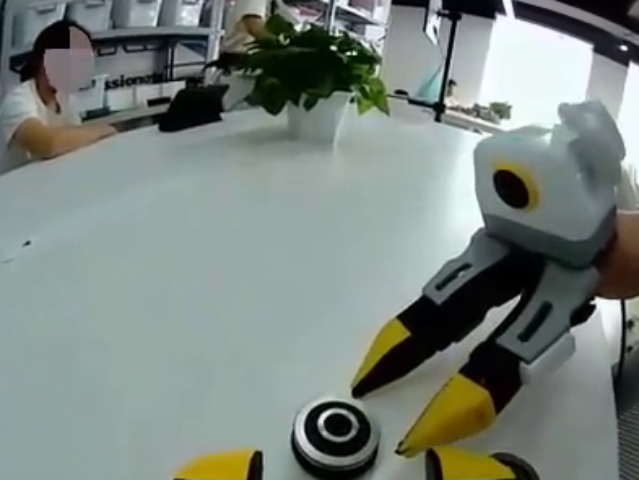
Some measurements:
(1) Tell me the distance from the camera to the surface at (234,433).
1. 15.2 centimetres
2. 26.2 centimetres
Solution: 1
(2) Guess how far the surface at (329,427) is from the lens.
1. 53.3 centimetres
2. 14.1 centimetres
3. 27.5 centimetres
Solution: 2
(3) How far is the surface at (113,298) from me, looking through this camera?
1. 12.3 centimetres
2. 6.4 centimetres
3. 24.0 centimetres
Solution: 3
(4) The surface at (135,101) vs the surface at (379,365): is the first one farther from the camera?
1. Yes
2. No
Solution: 1
